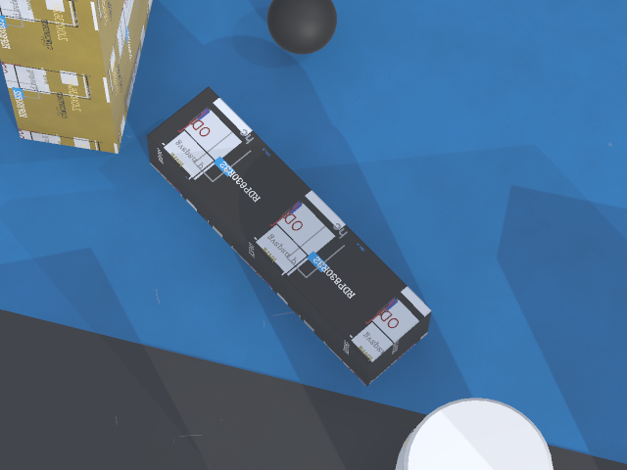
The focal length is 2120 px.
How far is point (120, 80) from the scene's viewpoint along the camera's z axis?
1.16 metres

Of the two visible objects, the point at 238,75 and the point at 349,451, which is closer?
the point at 349,451

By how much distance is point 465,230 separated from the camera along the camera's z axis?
3.855ft

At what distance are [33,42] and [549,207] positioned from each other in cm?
30.3

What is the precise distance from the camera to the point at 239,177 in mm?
1144

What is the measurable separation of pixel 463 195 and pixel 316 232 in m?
0.10

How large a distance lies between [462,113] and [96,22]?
25.0 cm

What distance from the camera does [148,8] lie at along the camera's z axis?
1.22 metres

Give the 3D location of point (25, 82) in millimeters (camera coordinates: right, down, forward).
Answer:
(-152, -81, 1124)

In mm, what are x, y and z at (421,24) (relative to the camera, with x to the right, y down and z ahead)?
(62, -121, 1225)

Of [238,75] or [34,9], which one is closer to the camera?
[34,9]

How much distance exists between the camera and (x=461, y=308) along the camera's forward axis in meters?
1.16

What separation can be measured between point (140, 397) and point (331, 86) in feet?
0.70

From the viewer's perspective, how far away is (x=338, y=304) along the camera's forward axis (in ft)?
3.67

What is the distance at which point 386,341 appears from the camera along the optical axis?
1109 mm

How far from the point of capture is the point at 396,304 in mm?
1118
